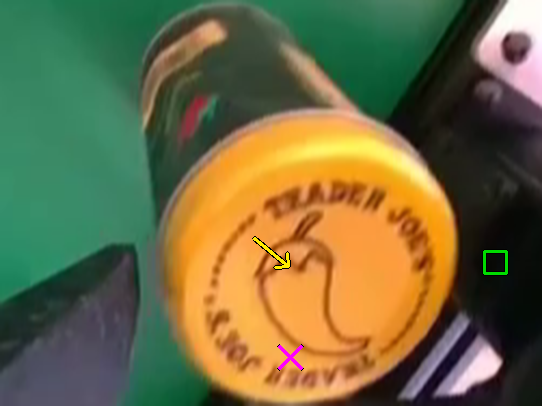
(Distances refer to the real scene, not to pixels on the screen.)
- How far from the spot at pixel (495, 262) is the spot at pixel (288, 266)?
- 2.7 in.
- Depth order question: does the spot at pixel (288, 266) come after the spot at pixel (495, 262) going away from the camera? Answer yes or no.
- No.
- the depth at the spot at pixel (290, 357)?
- 5.1 in.
